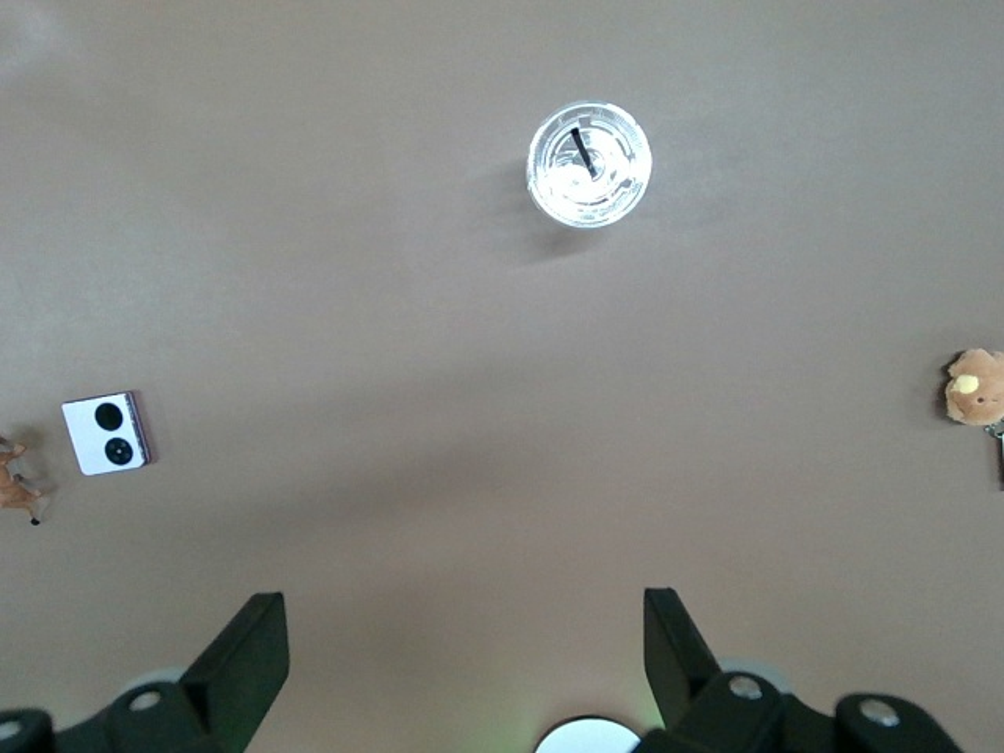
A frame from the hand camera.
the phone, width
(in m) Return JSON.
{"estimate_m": 0.081}
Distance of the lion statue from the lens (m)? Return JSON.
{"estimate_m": 0.674}
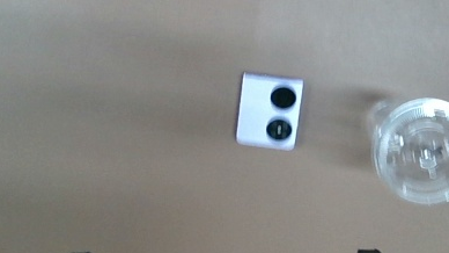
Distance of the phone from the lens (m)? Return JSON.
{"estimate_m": 0.563}
